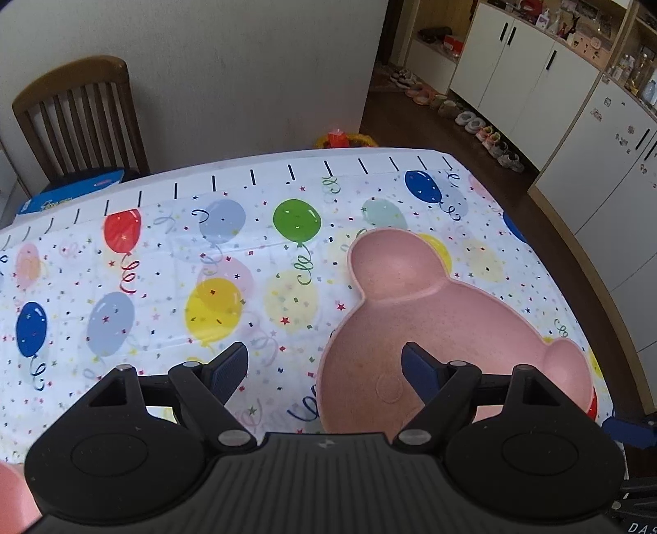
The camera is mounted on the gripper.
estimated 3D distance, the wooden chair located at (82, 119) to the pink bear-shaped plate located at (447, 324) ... 39 inches
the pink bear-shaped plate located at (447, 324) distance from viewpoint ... 8 inches
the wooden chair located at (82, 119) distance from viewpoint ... 23 inches
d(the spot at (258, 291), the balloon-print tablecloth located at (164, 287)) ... 3 inches
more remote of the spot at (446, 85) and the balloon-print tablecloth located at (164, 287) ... The spot at (446, 85)
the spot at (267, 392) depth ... 7 inches
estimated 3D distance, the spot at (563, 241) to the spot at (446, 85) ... 57 inches
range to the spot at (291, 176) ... 11 inches
